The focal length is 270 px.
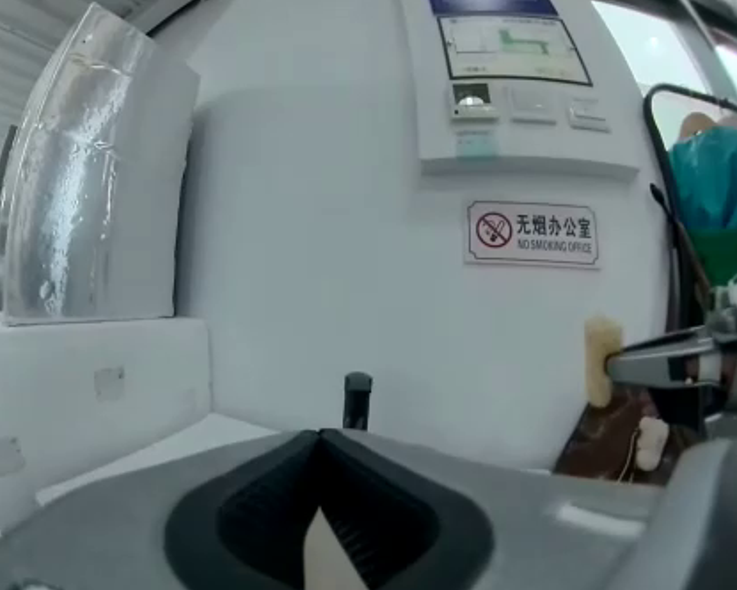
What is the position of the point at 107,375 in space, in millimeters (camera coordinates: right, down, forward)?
(-438, 140, 314)

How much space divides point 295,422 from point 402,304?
1.089 feet

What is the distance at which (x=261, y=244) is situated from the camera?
55.5 cm

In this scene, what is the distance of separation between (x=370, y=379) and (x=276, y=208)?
41.1 centimetres

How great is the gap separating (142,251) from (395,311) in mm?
539

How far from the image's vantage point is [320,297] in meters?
0.525

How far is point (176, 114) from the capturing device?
48.8 centimetres

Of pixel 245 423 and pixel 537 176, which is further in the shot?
pixel 245 423

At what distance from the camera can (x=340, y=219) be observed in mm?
526

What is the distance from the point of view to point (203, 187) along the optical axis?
597 millimetres

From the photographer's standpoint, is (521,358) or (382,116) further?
(382,116)

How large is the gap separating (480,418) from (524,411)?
0.271 ft

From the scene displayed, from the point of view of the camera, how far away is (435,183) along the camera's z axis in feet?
1.628

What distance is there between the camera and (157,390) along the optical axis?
0.411 meters

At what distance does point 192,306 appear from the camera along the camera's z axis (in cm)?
58.4

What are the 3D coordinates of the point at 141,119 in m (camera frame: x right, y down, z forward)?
(-0.478, -0.398, 0.395)

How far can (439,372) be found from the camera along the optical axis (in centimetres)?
47.9

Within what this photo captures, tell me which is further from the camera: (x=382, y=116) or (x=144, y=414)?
(x=382, y=116)

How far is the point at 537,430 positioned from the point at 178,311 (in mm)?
854

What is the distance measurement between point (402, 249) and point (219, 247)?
427 mm

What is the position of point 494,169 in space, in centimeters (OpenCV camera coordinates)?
(24.0, -23.1, 46.8)
